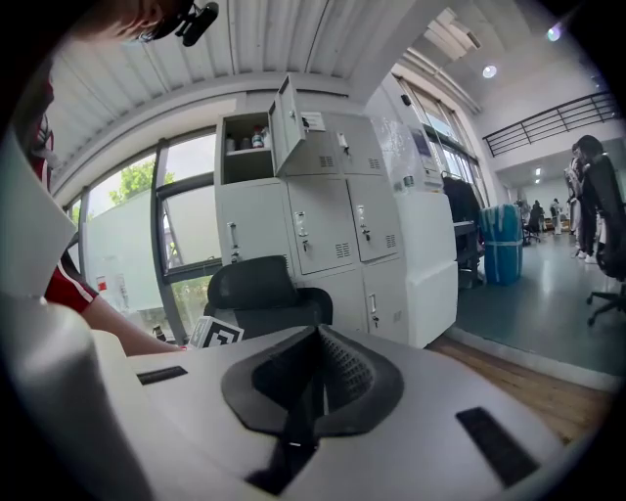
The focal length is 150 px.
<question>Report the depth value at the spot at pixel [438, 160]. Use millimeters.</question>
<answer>2025</answer>
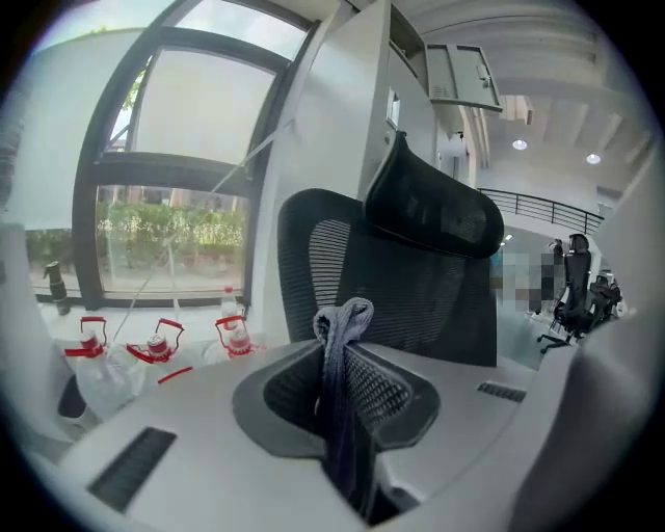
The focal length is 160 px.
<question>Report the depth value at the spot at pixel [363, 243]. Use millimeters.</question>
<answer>213</answer>
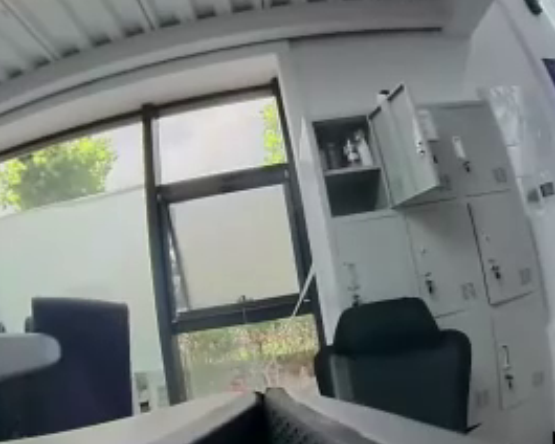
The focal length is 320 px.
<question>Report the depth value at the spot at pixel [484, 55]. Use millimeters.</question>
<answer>2022</answer>
